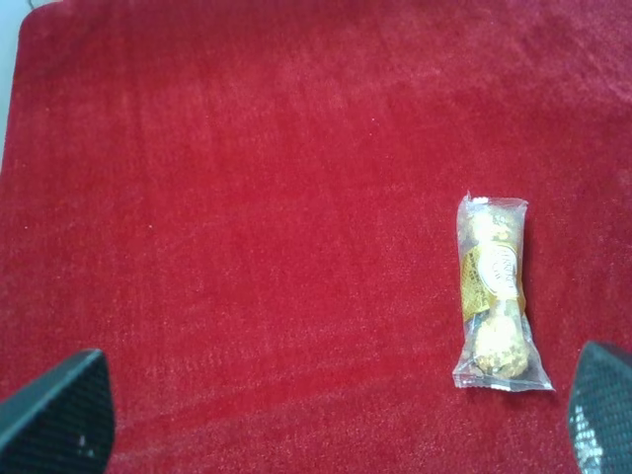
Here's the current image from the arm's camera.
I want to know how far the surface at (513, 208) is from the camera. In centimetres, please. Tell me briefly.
The estimated depth of the surface at (513, 208) from the camera is 39.6cm.
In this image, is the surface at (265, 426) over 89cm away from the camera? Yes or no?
no
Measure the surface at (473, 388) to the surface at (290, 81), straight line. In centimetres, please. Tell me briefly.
The surface at (473, 388) and the surface at (290, 81) sit about 29.2cm from each other.
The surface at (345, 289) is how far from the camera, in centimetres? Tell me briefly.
The surface at (345, 289) appears at a camera distance of 40.0cm.
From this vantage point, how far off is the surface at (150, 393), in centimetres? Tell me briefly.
The surface at (150, 393) has a depth from the camera of 10.8cm.
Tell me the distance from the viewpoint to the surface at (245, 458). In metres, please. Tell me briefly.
The camera sees the surface at (245, 458) at a depth of 0.347m.
